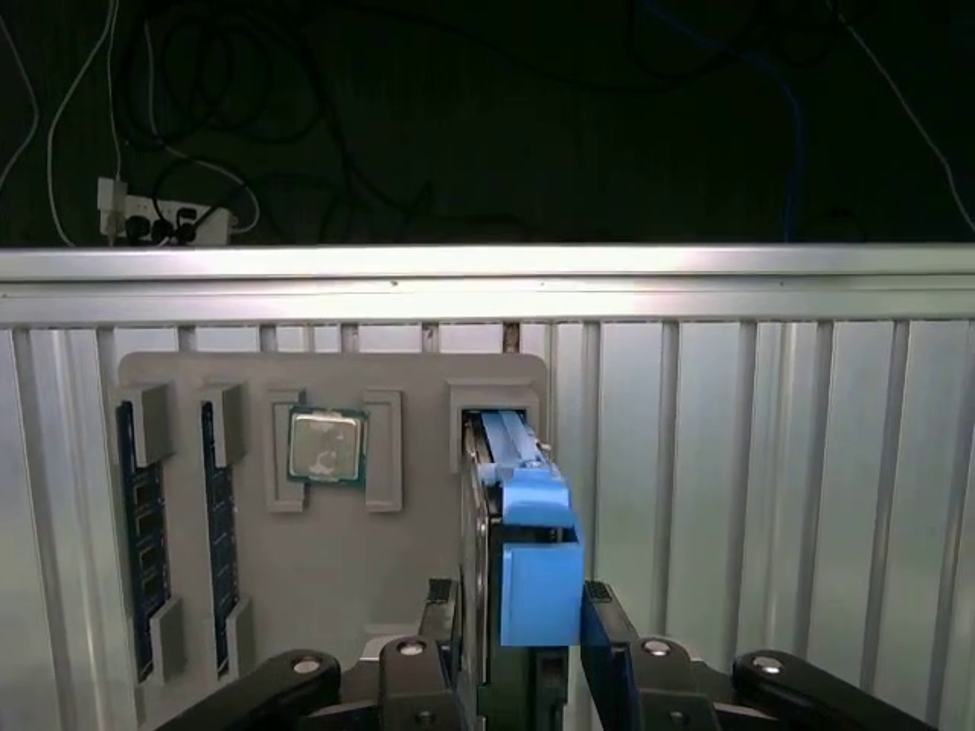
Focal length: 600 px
- the chip width, estimated (millimeters): 36
- the grey tray at (328, 579) → the disk at (526, 533) length (millimeters): 193
